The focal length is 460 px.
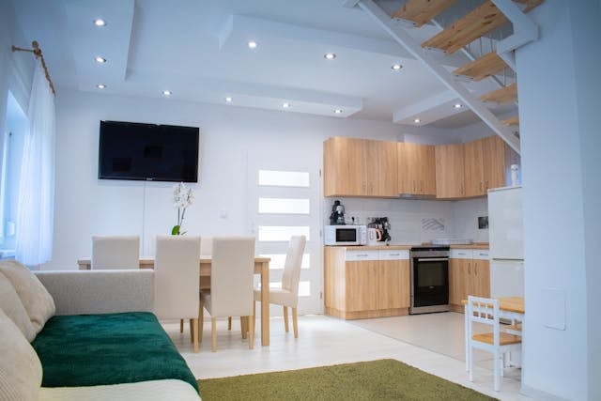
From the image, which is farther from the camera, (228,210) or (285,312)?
(228,210)

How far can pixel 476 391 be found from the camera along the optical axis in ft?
9.97

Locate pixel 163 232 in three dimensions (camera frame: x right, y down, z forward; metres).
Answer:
(-1.67, 0.39, 5.57)

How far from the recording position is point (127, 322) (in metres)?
2.80

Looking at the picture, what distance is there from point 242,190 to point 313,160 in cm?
110

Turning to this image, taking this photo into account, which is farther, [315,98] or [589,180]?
[315,98]

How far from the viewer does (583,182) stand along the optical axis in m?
2.70

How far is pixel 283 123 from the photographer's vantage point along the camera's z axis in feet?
20.5

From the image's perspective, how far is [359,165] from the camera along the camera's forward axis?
20.6 feet

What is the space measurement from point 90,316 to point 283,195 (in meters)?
3.46

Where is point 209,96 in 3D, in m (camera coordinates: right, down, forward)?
(-1.10, -1.26, 5.52)

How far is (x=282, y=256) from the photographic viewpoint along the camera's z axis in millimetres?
6102

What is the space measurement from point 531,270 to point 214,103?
4279 millimetres

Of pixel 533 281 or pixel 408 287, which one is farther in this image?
pixel 408 287

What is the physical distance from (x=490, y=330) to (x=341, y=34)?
358 cm

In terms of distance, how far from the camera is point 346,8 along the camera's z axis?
368 centimetres

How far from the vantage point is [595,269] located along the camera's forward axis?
2662 mm

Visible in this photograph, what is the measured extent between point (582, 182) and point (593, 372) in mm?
1087

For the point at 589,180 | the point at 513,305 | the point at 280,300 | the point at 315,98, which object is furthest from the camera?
the point at 315,98

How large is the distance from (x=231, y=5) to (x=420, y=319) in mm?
4268

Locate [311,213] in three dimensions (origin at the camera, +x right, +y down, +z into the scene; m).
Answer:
(0.15, 0.18, 6.32)

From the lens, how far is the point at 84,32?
3768 millimetres

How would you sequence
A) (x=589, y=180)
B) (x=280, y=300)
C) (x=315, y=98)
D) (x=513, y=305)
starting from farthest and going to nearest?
(x=315, y=98) > (x=280, y=300) > (x=513, y=305) > (x=589, y=180)
